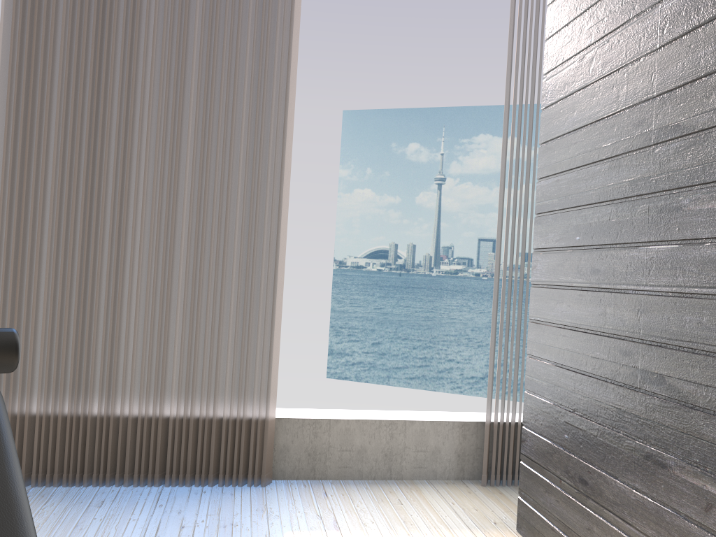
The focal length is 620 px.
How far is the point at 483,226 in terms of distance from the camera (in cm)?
3128

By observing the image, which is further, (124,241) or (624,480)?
(124,241)

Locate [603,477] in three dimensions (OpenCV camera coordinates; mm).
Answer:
(683, 580, 1724)

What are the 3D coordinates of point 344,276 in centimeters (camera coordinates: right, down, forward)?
(-74, 44, 3371)

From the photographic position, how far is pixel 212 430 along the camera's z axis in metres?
2.48

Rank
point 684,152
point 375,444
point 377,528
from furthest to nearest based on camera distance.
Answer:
point 375,444 → point 377,528 → point 684,152

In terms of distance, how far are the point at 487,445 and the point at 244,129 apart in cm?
168

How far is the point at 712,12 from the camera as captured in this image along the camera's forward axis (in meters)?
1.42

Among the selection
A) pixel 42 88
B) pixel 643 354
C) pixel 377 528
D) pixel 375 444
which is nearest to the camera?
pixel 643 354

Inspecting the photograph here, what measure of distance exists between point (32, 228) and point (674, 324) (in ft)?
7.21

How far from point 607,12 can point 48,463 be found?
2501mm

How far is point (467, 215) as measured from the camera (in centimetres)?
3156

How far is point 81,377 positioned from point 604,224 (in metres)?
1.97

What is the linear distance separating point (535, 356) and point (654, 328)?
0.65 m

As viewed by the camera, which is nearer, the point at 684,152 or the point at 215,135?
the point at 684,152

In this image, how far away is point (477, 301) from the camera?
31269 mm

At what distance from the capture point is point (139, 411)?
7.97 feet

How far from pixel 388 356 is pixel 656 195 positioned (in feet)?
104

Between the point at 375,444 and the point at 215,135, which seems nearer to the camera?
the point at 215,135

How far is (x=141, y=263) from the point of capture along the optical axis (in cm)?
243

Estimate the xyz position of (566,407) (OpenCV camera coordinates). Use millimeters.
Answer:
(657, 437, 1951)

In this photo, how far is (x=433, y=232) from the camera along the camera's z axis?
3211cm

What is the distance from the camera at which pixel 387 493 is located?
2524 millimetres
